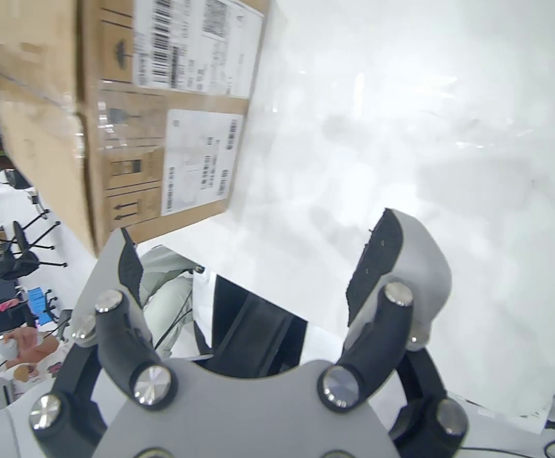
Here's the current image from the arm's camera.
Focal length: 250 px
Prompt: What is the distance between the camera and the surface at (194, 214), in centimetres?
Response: From the viewpoint of this photo, the surface at (194, 214) is 27.3 cm away.

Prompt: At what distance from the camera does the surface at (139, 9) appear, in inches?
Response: Relative to the camera, the surface at (139, 9) sits at a depth of 5.2 in.

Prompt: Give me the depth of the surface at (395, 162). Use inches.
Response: Measured from the camera, the surface at (395, 162) is 8.1 in away.

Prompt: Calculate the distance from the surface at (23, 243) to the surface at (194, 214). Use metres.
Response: The surface at (23, 243) and the surface at (194, 214) sit about 3.721 m from each other.

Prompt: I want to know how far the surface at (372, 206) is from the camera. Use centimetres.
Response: The range from the camera to the surface at (372, 206) is 22.8 cm.

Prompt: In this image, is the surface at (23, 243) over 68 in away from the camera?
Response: Yes.

